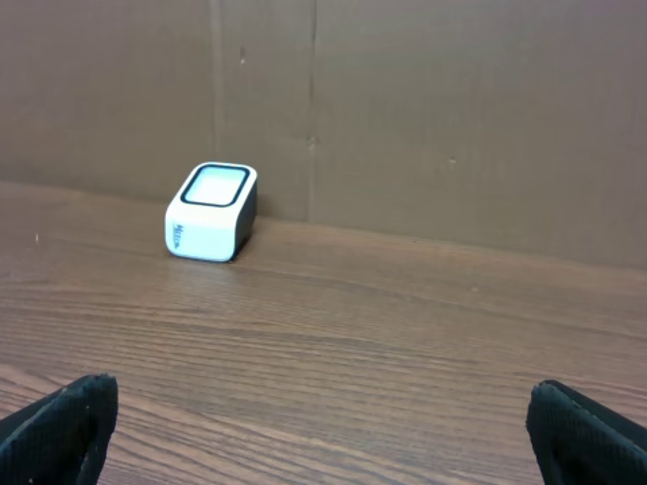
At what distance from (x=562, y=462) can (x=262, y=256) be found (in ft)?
1.597

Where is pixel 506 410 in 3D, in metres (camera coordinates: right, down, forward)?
(0.143, 0.131, 0.341)

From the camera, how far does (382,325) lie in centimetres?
43.4

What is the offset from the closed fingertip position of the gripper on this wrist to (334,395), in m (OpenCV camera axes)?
(0.010, 0.087, 0.252)

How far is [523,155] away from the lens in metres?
0.554

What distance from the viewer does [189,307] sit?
444 millimetres

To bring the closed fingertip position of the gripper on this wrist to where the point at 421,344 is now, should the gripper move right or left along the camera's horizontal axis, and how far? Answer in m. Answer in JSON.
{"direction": "right", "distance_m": 0.092}

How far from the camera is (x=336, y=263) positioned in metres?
0.548

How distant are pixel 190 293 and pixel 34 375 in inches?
6.31

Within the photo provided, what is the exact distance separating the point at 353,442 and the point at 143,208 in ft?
1.698

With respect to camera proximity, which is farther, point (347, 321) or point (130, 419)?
point (347, 321)

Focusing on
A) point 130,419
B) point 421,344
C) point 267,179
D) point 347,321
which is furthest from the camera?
point 267,179

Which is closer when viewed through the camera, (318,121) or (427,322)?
(427,322)

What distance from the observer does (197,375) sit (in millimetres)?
360

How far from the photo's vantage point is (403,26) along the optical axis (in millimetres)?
530

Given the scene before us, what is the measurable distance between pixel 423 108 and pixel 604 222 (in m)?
0.276

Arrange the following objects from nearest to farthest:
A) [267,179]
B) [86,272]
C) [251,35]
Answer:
[86,272], [251,35], [267,179]

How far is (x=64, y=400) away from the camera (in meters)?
0.078

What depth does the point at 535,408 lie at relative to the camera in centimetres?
9.3

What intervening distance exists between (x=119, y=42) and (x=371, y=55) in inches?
14.66

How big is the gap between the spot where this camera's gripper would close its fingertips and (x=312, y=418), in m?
0.250

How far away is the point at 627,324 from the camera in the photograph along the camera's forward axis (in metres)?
0.455

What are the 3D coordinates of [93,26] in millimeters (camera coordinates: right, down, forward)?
(-337, -317, 633)

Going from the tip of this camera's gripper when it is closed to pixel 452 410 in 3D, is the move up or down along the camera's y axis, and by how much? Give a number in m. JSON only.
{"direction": "down", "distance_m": 0.096}

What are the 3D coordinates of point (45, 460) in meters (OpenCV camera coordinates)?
(-0.047, 0.037, 0.073)

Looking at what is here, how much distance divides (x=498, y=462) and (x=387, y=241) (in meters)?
0.351

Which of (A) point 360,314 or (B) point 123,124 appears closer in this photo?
(A) point 360,314
